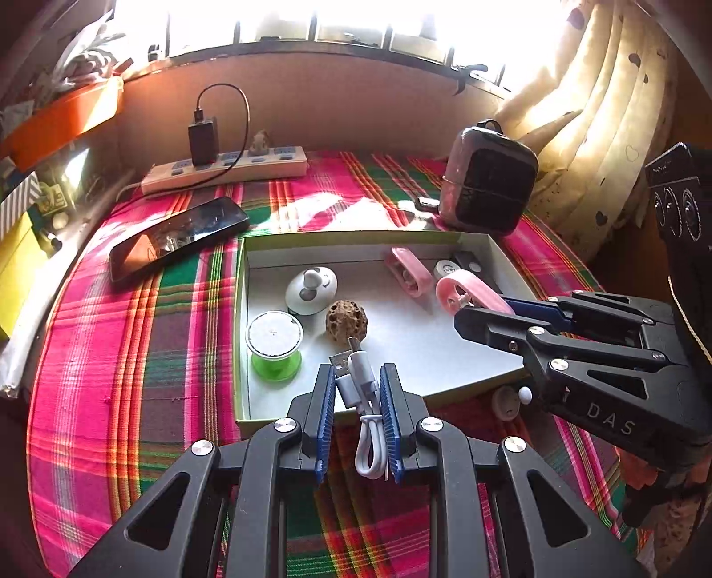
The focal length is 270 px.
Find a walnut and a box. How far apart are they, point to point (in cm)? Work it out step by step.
Walnut: pixel (347, 319), depth ≈ 17.5 cm
Box: pixel (414, 334), depth ≈ 20.9 cm
Offset across the image ≈ 5.2 cm
Depth offset = 20.9 − 17.5 = 3.4 cm
Distance = √(offset across the image² + depth offset²) = √(5.2² + 3.4²) = 6.2 cm
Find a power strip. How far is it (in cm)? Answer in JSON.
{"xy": [283, 161], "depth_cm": 34.1}
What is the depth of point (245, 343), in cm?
17.3
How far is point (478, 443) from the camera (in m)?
0.07
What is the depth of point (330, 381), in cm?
10.6
